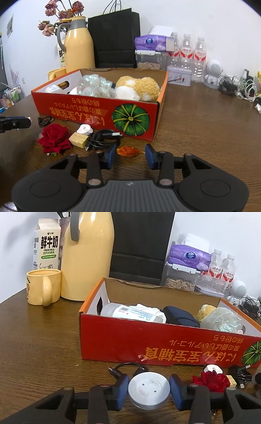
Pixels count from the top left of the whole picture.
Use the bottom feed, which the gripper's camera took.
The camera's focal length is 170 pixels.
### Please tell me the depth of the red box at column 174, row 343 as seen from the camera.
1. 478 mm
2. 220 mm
2

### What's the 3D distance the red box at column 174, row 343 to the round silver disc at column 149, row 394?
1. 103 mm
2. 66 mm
1

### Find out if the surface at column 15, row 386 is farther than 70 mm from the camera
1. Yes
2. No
1

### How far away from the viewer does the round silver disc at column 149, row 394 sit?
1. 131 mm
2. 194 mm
1

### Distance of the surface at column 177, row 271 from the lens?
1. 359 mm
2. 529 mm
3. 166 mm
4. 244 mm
2

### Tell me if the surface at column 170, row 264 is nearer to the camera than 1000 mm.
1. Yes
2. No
1

